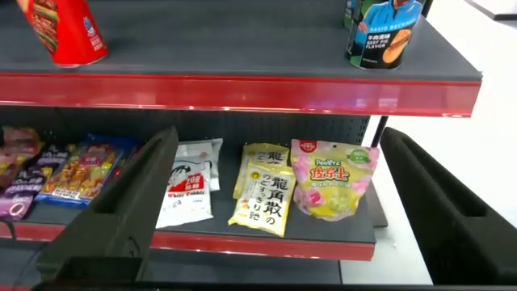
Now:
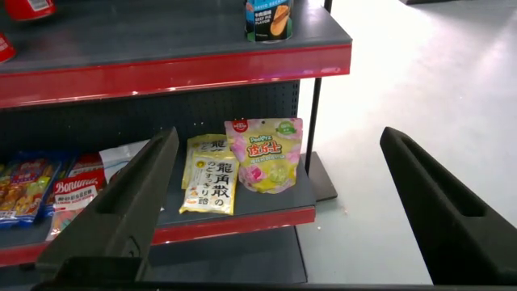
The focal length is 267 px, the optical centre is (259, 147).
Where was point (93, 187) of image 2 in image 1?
hidden
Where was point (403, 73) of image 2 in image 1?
[481, 99]
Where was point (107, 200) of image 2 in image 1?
on the gripper
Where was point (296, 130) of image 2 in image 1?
[371, 160]
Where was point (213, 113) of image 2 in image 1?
[276, 125]
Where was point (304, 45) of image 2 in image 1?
[418, 78]
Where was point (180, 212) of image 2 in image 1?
[229, 223]
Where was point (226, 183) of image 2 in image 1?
[280, 200]
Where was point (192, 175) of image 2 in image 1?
[246, 186]
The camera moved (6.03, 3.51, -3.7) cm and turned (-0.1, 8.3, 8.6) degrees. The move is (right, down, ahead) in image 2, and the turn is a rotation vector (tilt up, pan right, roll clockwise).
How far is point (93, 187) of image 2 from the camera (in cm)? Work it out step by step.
In image 1: hidden, so can't triangulate
Estimated depth ~ 66.6 cm
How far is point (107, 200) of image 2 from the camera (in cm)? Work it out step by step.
In image 1: it moves with the camera, so can't triangulate
Estimated depth ~ 8.2 cm
